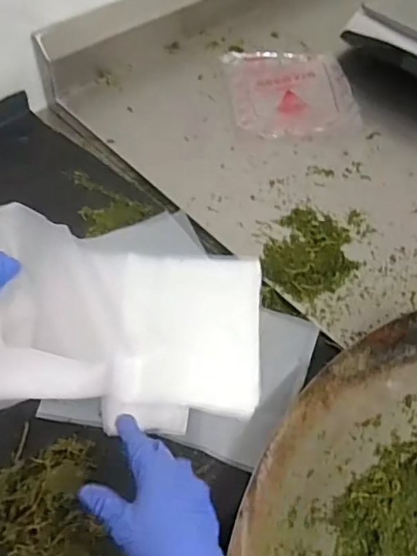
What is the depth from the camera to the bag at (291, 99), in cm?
95.2
